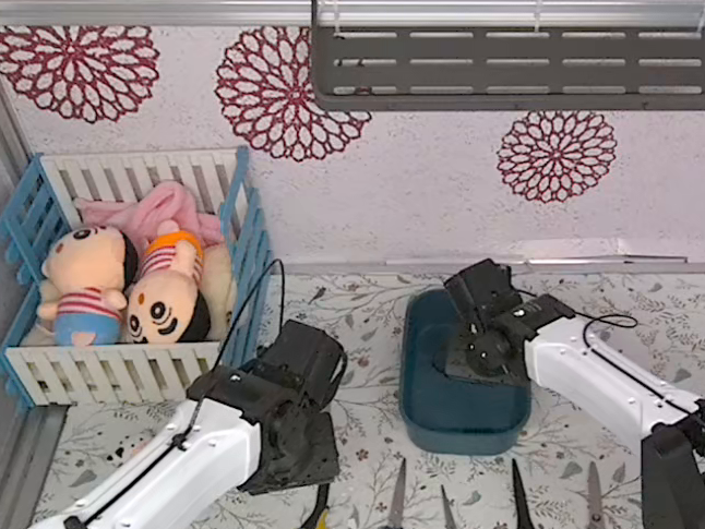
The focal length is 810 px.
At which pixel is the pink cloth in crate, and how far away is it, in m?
(171, 202), 1.108 m
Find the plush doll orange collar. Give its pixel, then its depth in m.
(164, 304), 1.004 m
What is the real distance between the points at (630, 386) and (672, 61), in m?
0.47
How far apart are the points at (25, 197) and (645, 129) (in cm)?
85.4
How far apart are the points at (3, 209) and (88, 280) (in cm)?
14.5
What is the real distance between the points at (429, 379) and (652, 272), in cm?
39.8
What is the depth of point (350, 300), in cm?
120.7
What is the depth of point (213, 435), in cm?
58.2
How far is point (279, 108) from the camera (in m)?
1.09
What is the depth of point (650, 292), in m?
1.22
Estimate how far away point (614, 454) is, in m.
1.04
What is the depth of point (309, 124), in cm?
110.9
